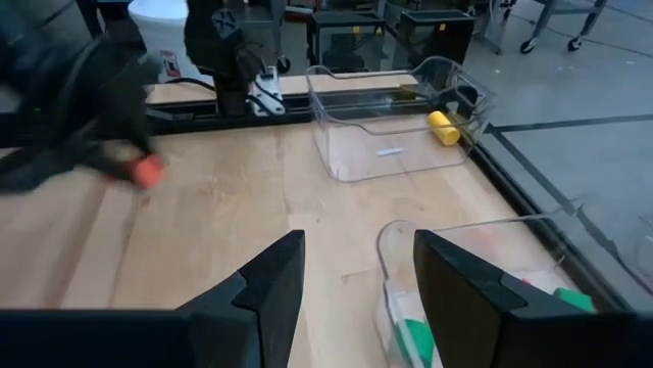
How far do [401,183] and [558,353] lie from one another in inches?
17.24

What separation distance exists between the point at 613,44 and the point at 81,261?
4649 mm

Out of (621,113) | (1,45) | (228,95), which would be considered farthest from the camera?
(621,113)

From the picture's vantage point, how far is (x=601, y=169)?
194.3cm

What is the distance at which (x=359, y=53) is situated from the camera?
2.39 metres

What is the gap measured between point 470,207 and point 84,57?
45.1 centimetres

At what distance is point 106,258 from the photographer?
36.7cm

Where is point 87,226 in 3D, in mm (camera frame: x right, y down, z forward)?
(-294, 47, 398)

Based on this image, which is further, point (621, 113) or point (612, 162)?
point (621, 113)

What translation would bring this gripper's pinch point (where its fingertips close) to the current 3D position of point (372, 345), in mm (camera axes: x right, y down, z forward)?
(31, 129, 201)

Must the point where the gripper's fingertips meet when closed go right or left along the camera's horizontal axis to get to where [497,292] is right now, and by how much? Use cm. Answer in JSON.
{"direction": "right", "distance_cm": 2.2}

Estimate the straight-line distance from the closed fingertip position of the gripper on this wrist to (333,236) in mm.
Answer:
297

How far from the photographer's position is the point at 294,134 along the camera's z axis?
55.9cm

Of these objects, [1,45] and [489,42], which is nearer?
[1,45]

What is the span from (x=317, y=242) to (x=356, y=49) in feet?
7.33

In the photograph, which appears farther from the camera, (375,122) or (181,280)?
(375,122)

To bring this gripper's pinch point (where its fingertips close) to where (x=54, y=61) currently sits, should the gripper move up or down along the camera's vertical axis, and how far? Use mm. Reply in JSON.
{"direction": "up", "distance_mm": 119}

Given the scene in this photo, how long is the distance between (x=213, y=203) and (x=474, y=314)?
1.337 feet

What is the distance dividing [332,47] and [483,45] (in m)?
2.00

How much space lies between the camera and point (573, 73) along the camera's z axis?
2.95 m

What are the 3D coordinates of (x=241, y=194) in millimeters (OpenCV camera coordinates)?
(-119, 10, 449)

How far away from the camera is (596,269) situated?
1.169ft

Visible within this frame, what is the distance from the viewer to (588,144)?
213.1cm

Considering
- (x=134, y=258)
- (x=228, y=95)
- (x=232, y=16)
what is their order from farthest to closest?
1. (x=228, y=95)
2. (x=232, y=16)
3. (x=134, y=258)

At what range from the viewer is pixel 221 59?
1.530 ft

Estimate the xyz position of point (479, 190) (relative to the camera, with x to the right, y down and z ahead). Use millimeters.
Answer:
(215, 5, 472)

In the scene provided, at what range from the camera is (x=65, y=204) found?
0.42 metres
